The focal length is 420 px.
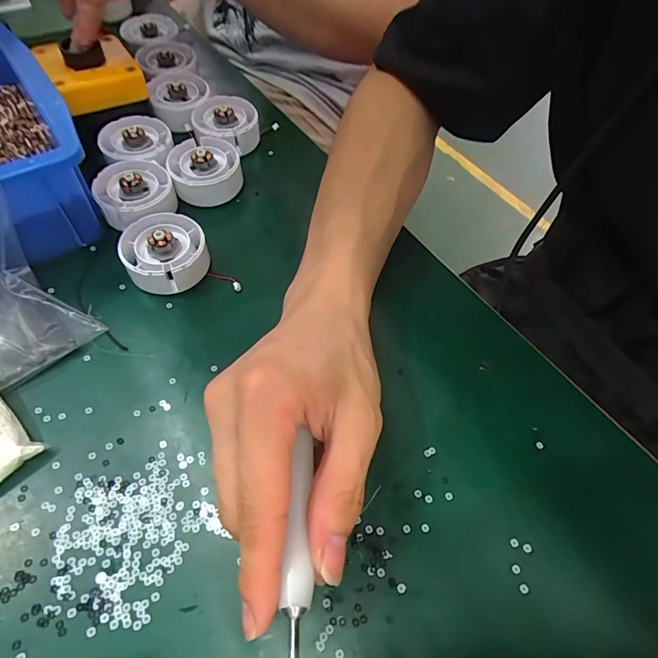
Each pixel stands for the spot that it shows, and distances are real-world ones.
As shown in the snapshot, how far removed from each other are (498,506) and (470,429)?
43 mm

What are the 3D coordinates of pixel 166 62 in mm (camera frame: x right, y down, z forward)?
(-149, -244, 390)

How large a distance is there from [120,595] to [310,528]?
100 mm

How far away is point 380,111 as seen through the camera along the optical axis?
0.30 metres

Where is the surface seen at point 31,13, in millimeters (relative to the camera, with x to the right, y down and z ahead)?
(-235, -250, 337)

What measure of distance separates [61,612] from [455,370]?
0.24 meters

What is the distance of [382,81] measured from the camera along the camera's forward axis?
31.7 cm

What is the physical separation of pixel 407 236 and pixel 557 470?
17.6 cm

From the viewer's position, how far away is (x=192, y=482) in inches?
8.63

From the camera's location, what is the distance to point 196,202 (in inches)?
12.59

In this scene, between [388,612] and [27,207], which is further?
[27,207]

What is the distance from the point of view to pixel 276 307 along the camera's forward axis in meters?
0.28

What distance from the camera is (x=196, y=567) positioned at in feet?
0.65

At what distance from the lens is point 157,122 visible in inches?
13.56

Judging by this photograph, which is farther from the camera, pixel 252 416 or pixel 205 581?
pixel 205 581

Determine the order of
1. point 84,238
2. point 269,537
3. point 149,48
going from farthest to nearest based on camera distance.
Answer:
point 149,48
point 84,238
point 269,537

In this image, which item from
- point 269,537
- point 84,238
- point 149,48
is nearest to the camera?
point 269,537

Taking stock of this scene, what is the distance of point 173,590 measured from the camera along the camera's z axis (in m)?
0.19

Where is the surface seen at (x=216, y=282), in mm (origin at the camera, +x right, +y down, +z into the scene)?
(-77, -32, 288)

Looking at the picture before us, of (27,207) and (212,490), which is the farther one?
(27,207)

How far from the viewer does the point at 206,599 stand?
192mm

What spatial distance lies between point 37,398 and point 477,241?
1.23 m
